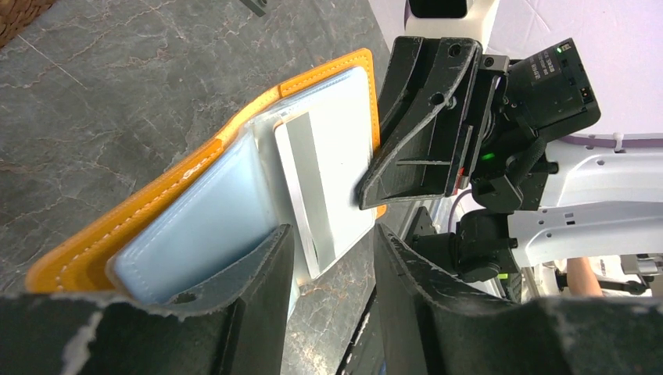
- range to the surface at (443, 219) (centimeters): 66.0
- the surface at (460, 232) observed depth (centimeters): 46.9
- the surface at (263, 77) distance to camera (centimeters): 33.7
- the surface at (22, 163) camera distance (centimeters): 17.4
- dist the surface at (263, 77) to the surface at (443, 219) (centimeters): 46.2
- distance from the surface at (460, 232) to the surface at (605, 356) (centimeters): 46.5
